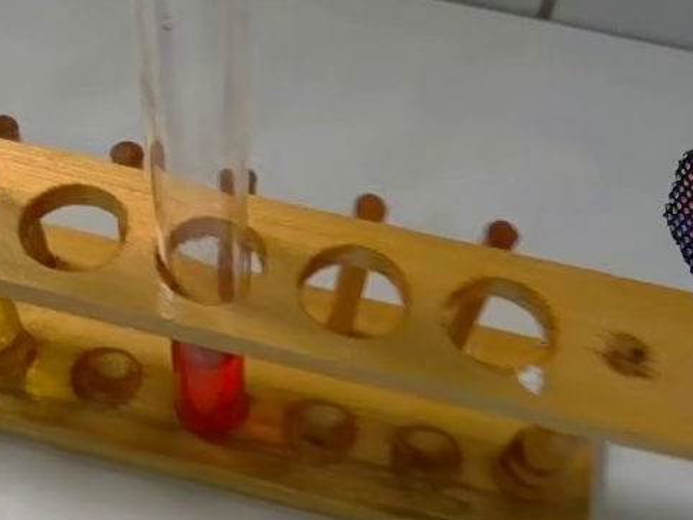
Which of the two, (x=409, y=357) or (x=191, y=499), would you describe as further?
(x=191, y=499)

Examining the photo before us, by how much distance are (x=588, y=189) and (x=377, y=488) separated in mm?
141

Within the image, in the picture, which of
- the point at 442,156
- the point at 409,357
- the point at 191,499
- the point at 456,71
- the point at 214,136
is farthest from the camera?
the point at 456,71

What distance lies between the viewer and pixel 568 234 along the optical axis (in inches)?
12.59

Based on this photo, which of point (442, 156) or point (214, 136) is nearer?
point (214, 136)

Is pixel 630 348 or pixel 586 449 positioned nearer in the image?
pixel 630 348

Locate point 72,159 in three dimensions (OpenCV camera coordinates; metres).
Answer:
(-0.060, -0.022, 0.199)

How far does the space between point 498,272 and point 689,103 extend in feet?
0.658

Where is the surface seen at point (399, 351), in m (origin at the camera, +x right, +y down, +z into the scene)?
(0.010, 0.018, 0.186)

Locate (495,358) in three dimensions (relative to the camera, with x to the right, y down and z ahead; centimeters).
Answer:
(4.1, 2.7, 26.8)

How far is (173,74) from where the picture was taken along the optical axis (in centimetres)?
13.9

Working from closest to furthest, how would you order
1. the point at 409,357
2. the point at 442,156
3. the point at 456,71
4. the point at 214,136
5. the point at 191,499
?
the point at 214,136 → the point at 409,357 → the point at 191,499 → the point at 442,156 → the point at 456,71

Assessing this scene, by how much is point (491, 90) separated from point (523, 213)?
0.186 ft

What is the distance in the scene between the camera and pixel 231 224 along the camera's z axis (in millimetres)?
176

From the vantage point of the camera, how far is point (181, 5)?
0.421ft

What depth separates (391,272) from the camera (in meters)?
0.199

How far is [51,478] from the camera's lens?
248mm

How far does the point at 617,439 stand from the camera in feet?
0.612

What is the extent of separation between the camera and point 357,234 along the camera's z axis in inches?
7.82

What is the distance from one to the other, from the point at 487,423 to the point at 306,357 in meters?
0.092

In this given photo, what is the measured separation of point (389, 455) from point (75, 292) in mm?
104

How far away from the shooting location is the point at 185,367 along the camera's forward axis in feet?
0.738

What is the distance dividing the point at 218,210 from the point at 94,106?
17.3 cm
